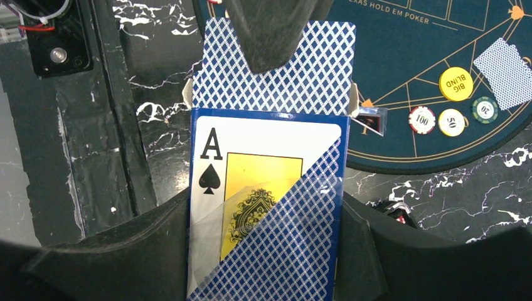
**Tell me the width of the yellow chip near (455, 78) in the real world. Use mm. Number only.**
51

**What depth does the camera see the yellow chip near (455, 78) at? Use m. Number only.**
0.393

